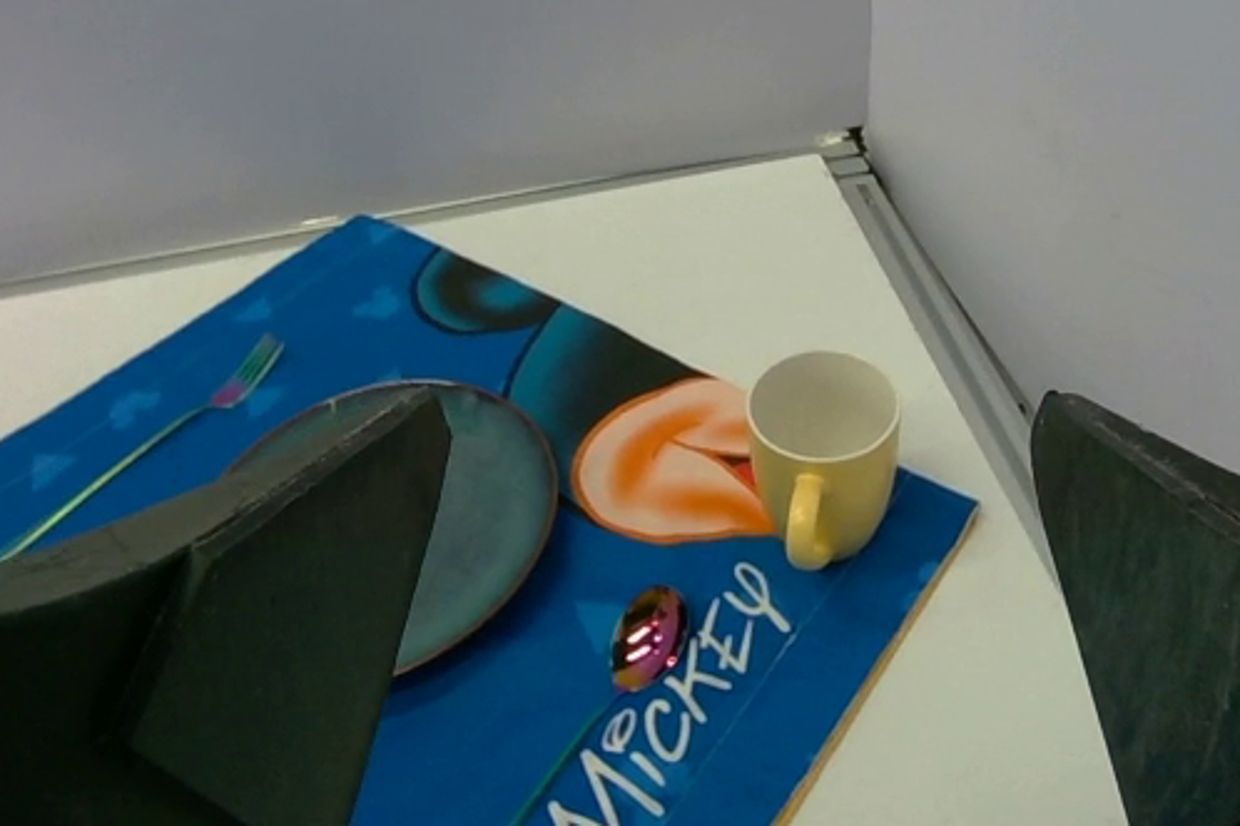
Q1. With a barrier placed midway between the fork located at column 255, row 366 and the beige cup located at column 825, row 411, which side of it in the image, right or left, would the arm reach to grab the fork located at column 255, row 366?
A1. left

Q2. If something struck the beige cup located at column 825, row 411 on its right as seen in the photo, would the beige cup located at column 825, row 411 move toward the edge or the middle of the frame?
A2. the middle

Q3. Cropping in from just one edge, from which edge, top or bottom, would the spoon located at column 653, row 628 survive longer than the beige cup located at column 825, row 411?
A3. top

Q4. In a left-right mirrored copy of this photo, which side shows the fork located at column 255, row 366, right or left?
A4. right

